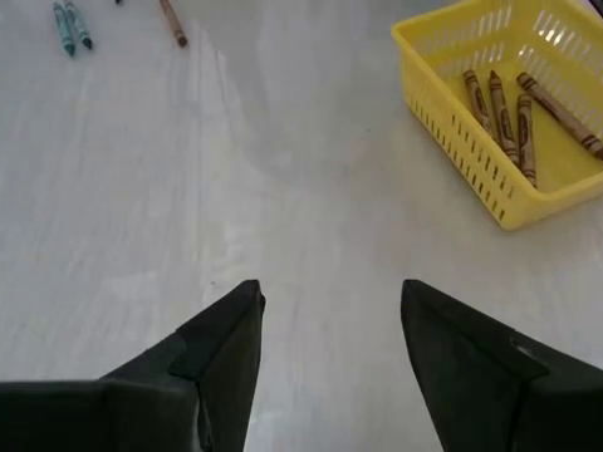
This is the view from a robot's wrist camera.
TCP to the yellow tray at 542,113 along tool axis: 196 mm
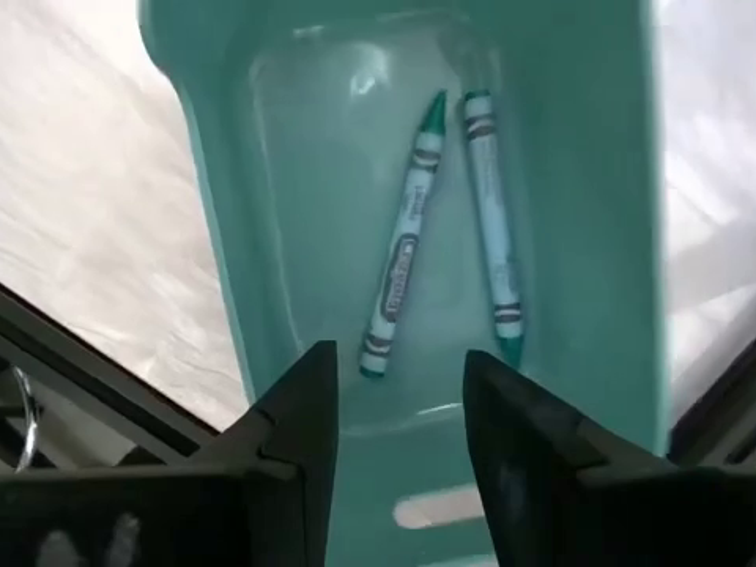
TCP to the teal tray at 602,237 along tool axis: 34 mm
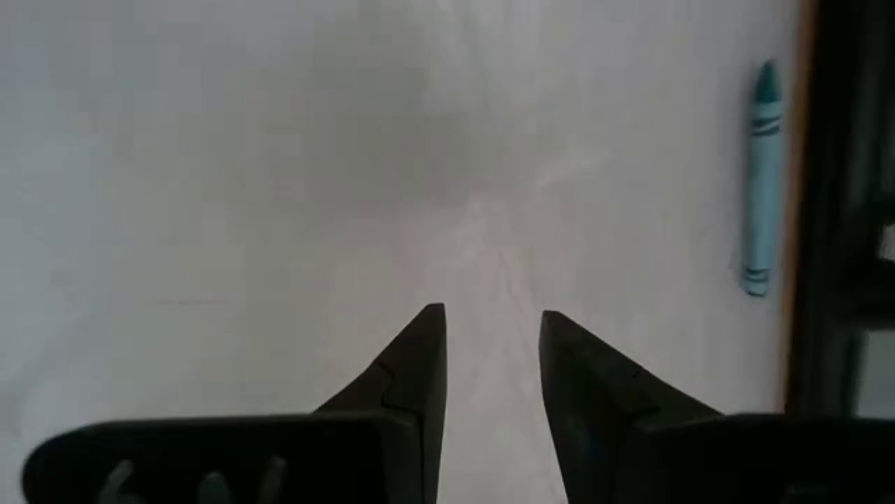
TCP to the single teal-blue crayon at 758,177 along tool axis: 76 mm
